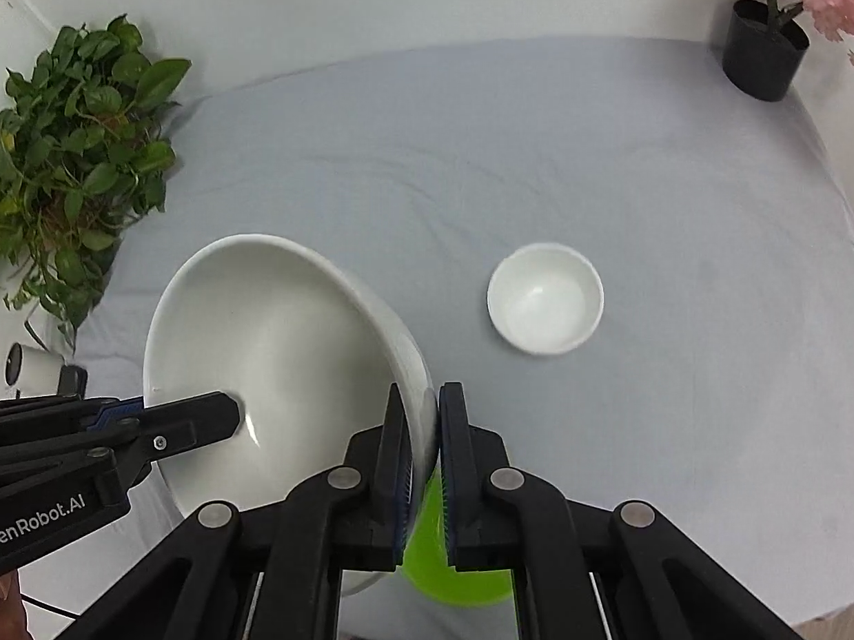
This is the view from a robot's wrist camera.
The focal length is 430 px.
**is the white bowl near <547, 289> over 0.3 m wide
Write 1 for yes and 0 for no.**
0

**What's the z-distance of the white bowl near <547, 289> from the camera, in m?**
Roughly 0.481 m from the viewpoint.

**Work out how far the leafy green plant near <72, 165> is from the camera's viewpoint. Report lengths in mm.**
I'd say 609 mm.

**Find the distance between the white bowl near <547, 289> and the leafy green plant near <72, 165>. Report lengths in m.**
Just about 0.893 m.

